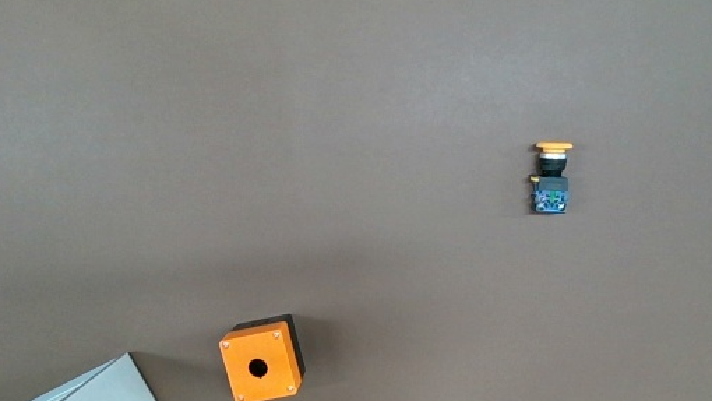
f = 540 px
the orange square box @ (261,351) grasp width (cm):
8.2
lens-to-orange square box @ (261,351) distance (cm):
59.2
